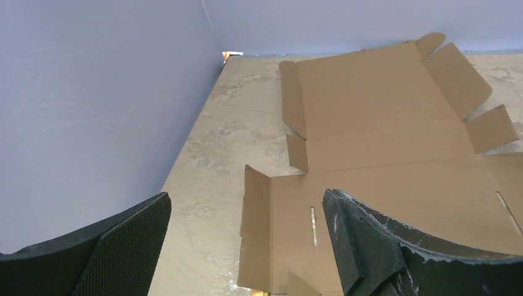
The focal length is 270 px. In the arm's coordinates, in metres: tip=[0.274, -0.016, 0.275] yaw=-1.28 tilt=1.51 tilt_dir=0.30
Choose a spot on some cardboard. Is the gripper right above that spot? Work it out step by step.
Cardboard: at (378, 103)
Where the gripper would land: (301, 287)
Gap right in the image: about 0.172 m
Gap up in the image: about 0.303 m
Image right, in the arm's axes = (cos(yaw), sin(yaw)) = (cos(-1.28), sin(-1.28)) = (0.287, -0.958)
Image up, in the arm's axes = (-sin(yaw), cos(yaw)) = (0.958, 0.287)
Move = gap right * image right + gap up * image up = 0.172 * (0.287, -0.958) + 0.303 * (0.958, 0.287) = (0.340, -0.078) m
Target = tip + move = (0.274, -0.016) + (0.340, -0.078) = (0.614, -0.094) m
Distance to move = sqrt(0.340^2 + (-0.078)^2) = 0.349 m
Lined up (within 0.02 m)? 0.349 >= 0.02, so no
